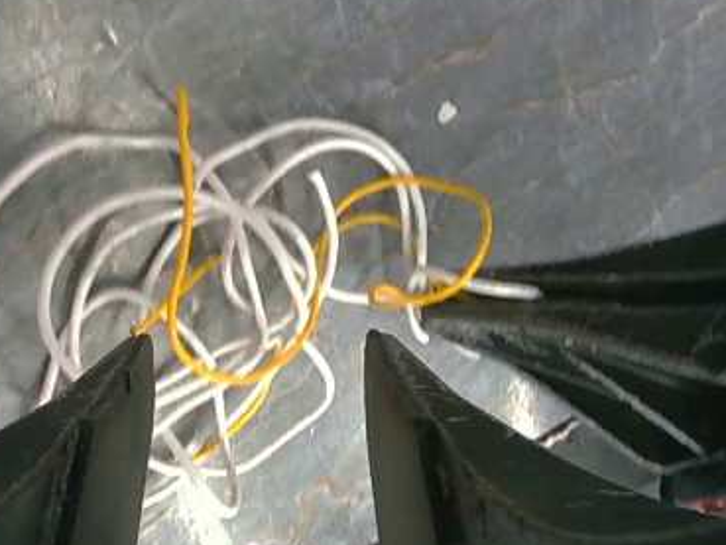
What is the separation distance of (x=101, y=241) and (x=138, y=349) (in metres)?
0.063

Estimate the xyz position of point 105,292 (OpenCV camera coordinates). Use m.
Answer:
(-0.066, 0.005, 0.193)

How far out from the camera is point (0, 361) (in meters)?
0.181

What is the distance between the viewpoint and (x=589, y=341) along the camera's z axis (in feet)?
0.649

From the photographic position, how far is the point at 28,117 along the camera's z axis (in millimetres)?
168

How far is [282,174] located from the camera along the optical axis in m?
0.214

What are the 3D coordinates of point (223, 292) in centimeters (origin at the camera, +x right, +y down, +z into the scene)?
(-3.9, 0.6, 21.4)

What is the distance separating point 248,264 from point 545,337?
0.270 feet

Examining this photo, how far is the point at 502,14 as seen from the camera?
0.245m

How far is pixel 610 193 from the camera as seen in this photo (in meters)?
0.306

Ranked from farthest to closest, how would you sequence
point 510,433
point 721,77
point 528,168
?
point 721,77 → point 528,168 → point 510,433

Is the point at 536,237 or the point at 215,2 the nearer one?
the point at 215,2

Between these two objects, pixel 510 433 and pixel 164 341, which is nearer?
pixel 510 433

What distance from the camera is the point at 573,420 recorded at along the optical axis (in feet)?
1.121

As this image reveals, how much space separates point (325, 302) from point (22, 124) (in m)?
0.106

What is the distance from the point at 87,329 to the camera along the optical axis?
193 millimetres

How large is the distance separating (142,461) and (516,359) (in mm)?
129

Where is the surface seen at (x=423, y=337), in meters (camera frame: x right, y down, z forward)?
(0.020, 0.022, 0.269)

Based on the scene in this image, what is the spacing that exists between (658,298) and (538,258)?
9.9 cm

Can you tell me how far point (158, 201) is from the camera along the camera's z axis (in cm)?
19.4

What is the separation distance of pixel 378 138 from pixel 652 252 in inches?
3.19

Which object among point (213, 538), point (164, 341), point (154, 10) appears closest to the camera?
point (154, 10)

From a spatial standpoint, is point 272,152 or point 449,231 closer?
point 272,152
